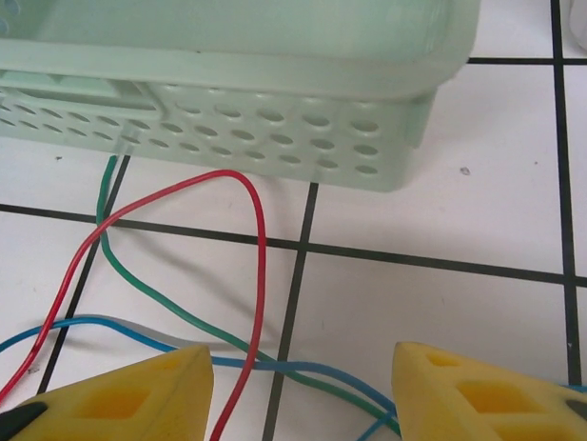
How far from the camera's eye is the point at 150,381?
7.1 centimetres

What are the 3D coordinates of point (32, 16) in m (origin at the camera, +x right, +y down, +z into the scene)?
(-0.162, -0.126, 0.233)

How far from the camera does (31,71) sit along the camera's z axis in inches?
4.22

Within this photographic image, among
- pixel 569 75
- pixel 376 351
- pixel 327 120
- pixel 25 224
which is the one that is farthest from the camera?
pixel 25 224

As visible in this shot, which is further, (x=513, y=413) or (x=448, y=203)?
(x=448, y=203)

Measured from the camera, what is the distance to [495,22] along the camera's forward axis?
0.181 meters

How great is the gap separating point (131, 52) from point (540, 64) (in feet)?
0.562

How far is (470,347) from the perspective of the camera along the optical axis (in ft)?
0.436

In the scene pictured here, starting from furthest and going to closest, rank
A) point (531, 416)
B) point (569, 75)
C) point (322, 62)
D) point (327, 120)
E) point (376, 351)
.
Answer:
point (569, 75)
point (376, 351)
point (327, 120)
point (322, 62)
point (531, 416)

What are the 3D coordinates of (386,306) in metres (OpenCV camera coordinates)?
(0.036, 0.033, 0.143)

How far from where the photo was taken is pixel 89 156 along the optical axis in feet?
0.649

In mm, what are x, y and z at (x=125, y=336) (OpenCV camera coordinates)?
(-72, 49, 158)

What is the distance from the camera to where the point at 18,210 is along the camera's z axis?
0.635ft

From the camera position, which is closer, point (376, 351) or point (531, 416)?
point (531, 416)

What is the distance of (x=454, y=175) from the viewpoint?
0.515 feet

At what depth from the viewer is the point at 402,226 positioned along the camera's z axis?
0.153 meters

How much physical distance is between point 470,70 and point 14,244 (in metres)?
0.237

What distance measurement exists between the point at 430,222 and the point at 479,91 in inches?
2.65

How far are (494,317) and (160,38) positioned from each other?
22.1 cm

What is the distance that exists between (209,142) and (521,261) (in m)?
0.128

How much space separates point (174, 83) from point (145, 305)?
0.339ft

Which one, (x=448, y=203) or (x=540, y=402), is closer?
(x=540, y=402)

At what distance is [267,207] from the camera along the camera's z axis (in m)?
0.168
